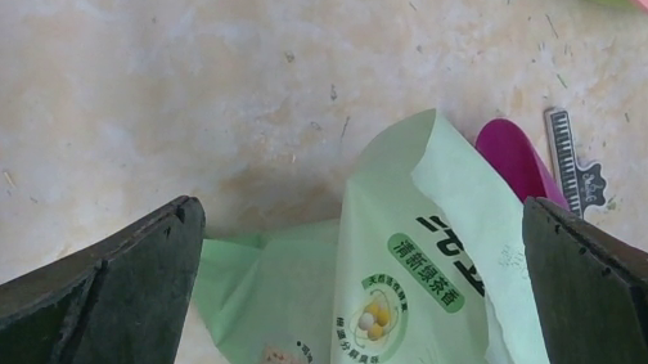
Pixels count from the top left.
compared to the purple scoop at pixel <505, 147>, the green bag at pixel <369, 313> is more to the left in this shot.
the depth move for the purple scoop at pixel <505, 147> to reach the green bag at pixel <369, 313>, relative to the camera, is closer
Considering only the image's vertical axis, the way the green bag at pixel <369, 313> lies from the purple scoop at pixel <505, 147> is down.
